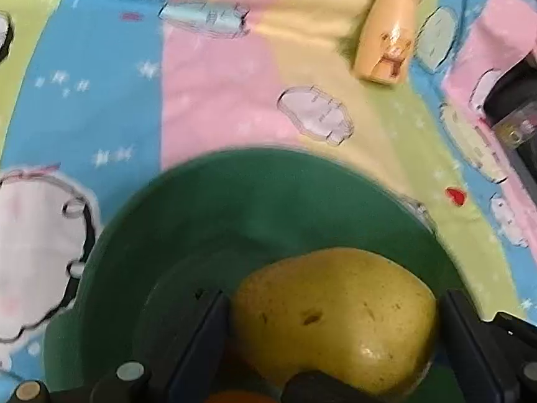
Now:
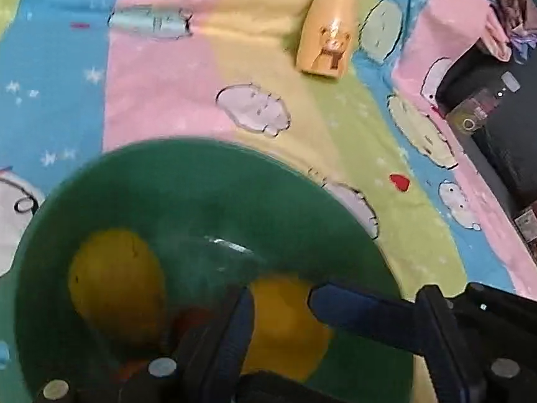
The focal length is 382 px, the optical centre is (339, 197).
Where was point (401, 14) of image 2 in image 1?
[455, 23]
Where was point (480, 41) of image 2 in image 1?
[530, 54]
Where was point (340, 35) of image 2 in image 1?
[401, 42]
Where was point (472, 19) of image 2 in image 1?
[524, 32]
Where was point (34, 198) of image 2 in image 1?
[85, 201]
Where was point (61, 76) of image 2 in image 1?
[113, 68]
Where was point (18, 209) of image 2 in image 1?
[67, 212]
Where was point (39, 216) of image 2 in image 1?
[107, 230]
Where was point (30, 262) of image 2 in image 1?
[96, 283]
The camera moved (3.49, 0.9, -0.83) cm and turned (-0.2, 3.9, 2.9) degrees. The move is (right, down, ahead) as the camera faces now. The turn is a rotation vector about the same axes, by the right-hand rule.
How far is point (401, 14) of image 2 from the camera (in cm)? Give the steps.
Same point in image 1: (455, 23)
Lens distortion: too large to triangulate
Depth ≈ 57.6 cm
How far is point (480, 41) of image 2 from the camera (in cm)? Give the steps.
Same point in image 1: (530, 54)
Lens distortion: too large to triangulate
Depth ≈ 62.9 cm
